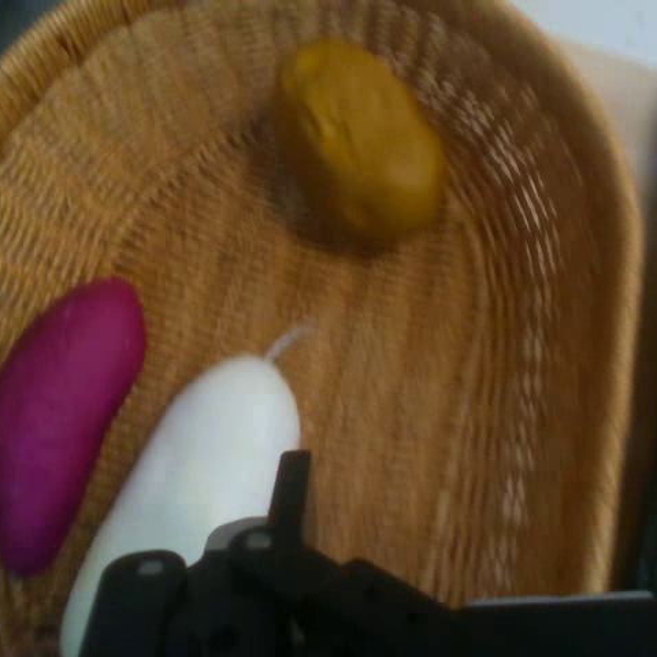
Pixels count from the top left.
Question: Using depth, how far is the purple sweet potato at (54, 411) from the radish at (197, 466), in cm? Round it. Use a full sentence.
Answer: The purple sweet potato at (54, 411) and the radish at (197, 466) are 6 cm apart.

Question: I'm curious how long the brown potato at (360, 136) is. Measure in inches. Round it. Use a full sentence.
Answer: The estimated length of the brown potato at (360, 136) is 4 in.

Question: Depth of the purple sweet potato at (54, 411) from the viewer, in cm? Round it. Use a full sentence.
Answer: The purple sweet potato at (54, 411) is at a depth of 31 cm.

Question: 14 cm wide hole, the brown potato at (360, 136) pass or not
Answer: Yes.

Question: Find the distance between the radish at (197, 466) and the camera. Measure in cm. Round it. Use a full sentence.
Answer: The radish at (197, 466) sits 29 cm from the camera.

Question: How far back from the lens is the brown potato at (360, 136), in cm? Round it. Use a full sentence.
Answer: The distance from the camera to the brown potato at (360, 136) is 34 cm.

